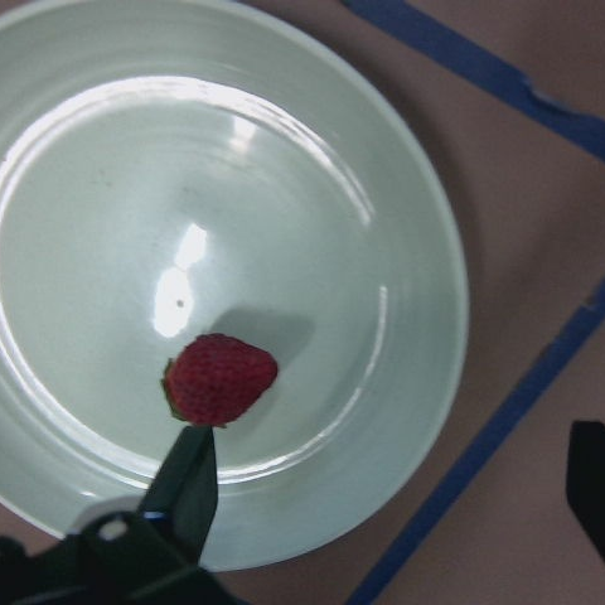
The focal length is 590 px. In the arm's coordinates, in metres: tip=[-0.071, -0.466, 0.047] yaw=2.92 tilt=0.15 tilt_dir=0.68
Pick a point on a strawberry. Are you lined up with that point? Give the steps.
Strawberry: pixel (221, 372)
Spot straight below the gripper: (396, 379)
Gap right in the image ≈ -0.055 m
Gap up in the image ≈ 0.007 m
Image right, in the arm's axes = (cos(yaw), sin(yaw)) = (cos(2.92), sin(2.92)) = (-0.976, 0.220)
Image up, in the arm's axes = (-sin(yaw), cos(yaw)) = (-0.220, -0.976)
Move = gap right × image right + gap up × image up = -0.055 × (-0.976, 0.220) + 0.007 × (-0.220, -0.976) = (0.052, -0.019) m
Goal = tip + move = (-0.071, -0.466) + (0.052, -0.019) = (-0.019, -0.485) m
Length of the move = √(0.052² + (-0.019)²) = 0.055 m
Lined up (within 0.02 m)? 0.055 ≥ 0.02, so no
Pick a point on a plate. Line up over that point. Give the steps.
Plate: pixel (163, 173)
Spot straight below the gripper: (396, 379)
Gap right in the image ≈ -0.075 m
Gap up in the image ≈ 0.067 m
Image right, in the arm's axes = (cos(yaw), sin(yaw)) = (cos(2.92), sin(2.92)) = (-0.976, 0.220)
Image up, in the arm's axes = (-sin(yaw), cos(yaw)) = (-0.220, -0.976)
Move = gap right × image right + gap up × image up = -0.075 × (-0.976, 0.220) + 0.067 × (-0.220, -0.976) = (0.058, -0.082) m
Goal = tip + move = (-0.071, -0.466) + (0.058, -0.082) = (-0.013, -0.548) m
Length of the move = √(0.058² + (-0.082)²) = 0.100 m
Lined up already (within 0.02 m)? 0.100 ≥ 0.02, so no
